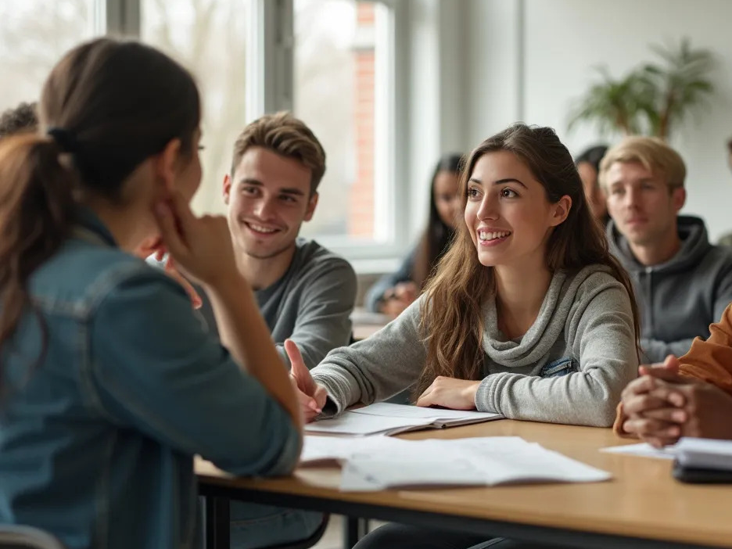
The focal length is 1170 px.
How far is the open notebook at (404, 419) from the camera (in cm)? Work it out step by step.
Edges: (305, 426), (503, 416)
Actual span ≈ 35.9 cm
Apparent span = √((503 − 305)² + (426 − 416)²) = 198 px
Depth = focal length × actual span / apparent span = 1170 × 35.9 / 198 = 212.1 cm
